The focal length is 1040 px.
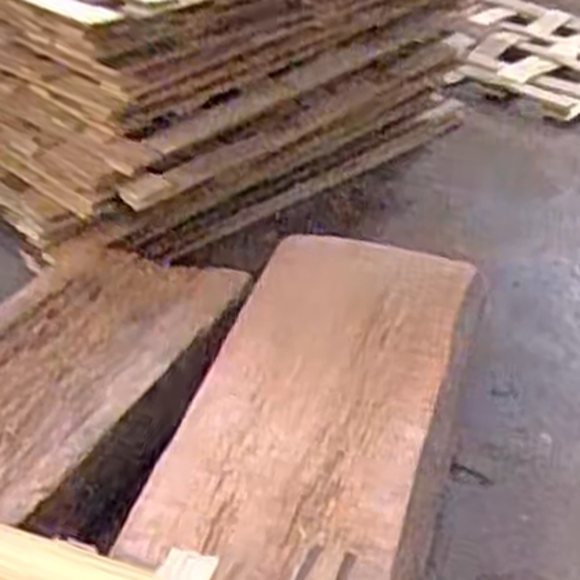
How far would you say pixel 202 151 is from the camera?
64.1 centimetres

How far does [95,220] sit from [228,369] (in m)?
0.16

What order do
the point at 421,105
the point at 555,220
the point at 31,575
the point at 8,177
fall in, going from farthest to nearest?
the point at 421,105 > the point at 555,220 > the point at 8,177 > the point at 31,575

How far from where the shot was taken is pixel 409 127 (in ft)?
2.65

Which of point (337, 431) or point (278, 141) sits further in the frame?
point (278, 141)

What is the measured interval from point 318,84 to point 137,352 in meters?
0.26

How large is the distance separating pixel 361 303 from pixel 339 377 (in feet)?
0.20

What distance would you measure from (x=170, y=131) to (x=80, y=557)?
0.28 metres

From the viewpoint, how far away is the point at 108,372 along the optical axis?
0.51m

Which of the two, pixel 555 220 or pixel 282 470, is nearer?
pixel 282 470

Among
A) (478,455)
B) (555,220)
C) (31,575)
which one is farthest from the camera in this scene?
(555,220)

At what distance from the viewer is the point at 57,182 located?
0.62m

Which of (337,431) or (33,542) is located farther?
(337,431)

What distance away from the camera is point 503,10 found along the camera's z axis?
3.446 feet

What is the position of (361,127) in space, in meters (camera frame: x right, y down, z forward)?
(0.052, -0.117, 0.760)

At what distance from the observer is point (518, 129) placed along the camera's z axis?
0.85 metres

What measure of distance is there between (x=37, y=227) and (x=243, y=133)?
0.14m

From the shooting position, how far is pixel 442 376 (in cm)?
49.9

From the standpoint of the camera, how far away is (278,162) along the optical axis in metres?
0.71

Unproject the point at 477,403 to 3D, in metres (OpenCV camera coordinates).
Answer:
(0.102, 0.062, 0.564)

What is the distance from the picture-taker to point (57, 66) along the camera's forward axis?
0.59 m

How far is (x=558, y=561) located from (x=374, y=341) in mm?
138

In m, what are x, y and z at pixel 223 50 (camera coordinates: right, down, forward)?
(-0.038, -0.137, 0.606)
